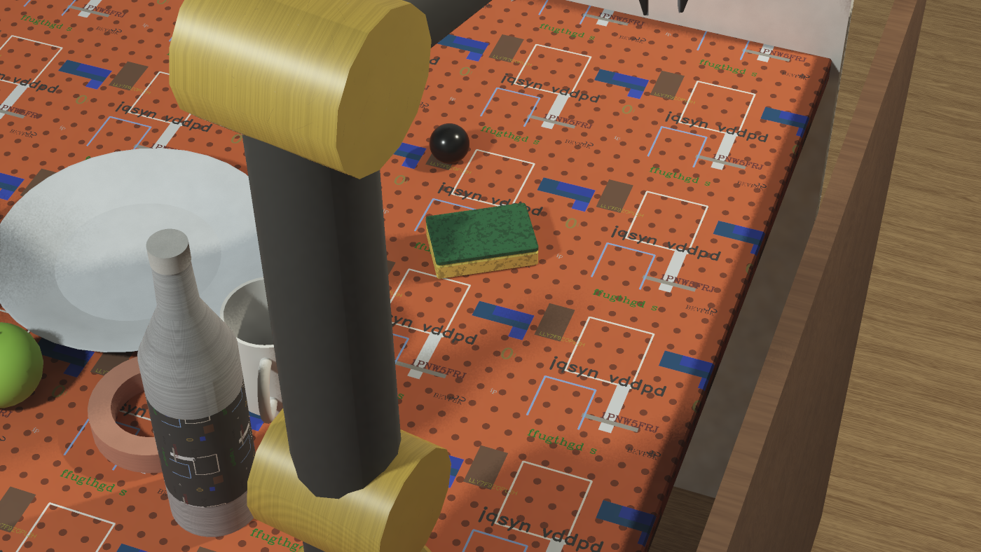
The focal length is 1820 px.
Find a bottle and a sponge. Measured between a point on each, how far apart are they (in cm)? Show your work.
Bottle: at (195, 397), depth: about 136.5 cm
Sponge: at (481, 240), depth: about 169.3 cm
Difference in the image plane: about 24.7 cm
Depth difference = 169.3 - 136.5 = 32.8 cm
Total distance = sqrt(difference in the image plane^2 + depth difference^2) = sqrt(24.7^2 + 32.8^2) = 41.1 cm
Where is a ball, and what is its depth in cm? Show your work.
Position in the image: (449, 143)
Opposite edges: (429, 143), (469, 143)
Apparent span = 469 - 429 = 40 px
Real span: about 3.8 cm
Depth = focal length * real span / apparent span = 1820 * 3.8 / 40 = 172.9 cm
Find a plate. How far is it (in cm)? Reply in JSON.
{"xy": [103, 235], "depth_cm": 173.1}
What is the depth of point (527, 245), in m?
1.688
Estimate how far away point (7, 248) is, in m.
1.697
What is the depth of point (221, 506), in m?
1.464
